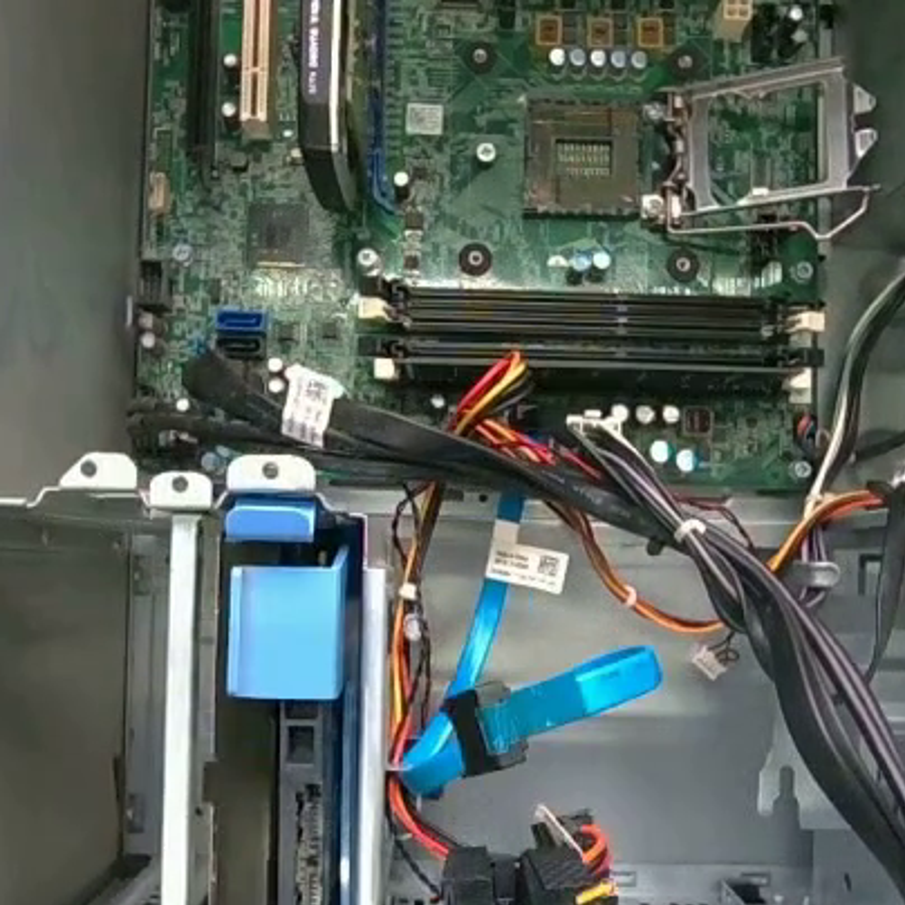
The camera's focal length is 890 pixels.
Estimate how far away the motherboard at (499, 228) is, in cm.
32.1
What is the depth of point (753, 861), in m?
0.33
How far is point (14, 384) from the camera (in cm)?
20.9
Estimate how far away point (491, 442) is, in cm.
26.7
